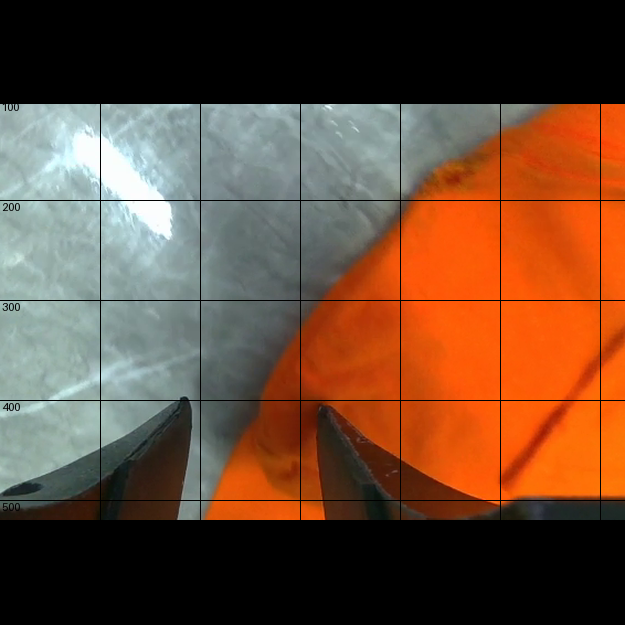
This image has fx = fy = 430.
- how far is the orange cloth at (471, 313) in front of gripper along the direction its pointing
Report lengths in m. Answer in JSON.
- {"result_m": 0.02}
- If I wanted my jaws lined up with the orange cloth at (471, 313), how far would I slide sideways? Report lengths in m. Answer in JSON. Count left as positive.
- {"left_m": -0.07}
